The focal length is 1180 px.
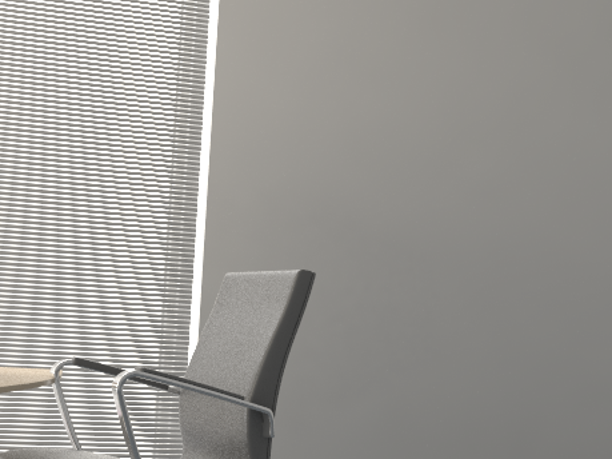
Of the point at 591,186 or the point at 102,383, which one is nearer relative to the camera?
the point at 102,383

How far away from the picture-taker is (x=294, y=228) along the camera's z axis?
471cm

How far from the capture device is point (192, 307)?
187 inches

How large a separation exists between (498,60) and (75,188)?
70.5 inches

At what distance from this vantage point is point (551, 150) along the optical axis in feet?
16.3

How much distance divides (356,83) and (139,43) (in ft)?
2.80

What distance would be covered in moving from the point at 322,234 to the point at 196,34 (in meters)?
0.92

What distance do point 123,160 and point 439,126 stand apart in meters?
1.27

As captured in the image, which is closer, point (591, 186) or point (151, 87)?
point (151, 87)

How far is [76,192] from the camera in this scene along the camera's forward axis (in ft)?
15.1

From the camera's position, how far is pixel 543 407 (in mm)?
4886

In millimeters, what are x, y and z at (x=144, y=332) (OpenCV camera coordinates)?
(-615, 399, 4618)

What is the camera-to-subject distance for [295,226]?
471 cm

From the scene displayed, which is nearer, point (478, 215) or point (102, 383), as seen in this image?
point (102, 383)

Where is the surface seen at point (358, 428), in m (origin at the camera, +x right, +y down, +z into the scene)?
(0.21, 0.80, 4.71)

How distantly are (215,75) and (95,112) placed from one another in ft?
1.56

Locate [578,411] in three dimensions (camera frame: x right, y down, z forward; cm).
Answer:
(116, 77, 492)

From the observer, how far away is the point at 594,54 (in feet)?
16.6

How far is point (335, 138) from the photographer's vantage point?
477cm

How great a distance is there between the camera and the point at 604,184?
502cm

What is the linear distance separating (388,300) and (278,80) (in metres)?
0.97
